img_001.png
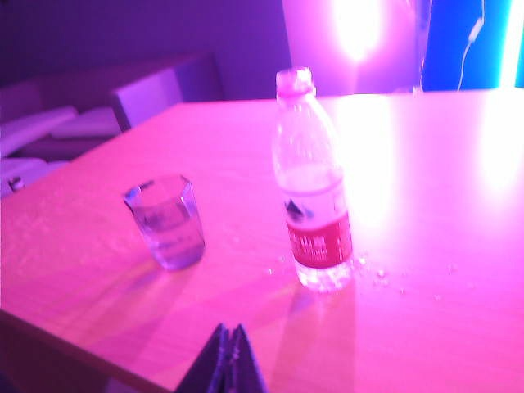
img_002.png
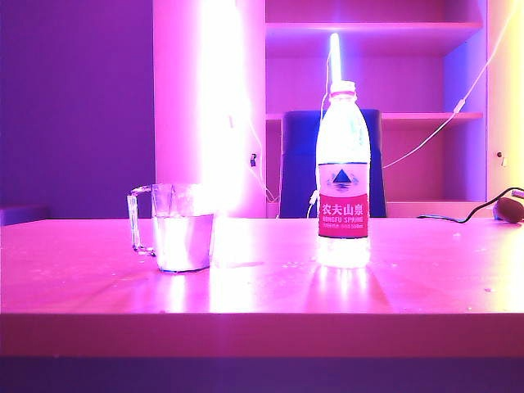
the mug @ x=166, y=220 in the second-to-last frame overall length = 0.122 m
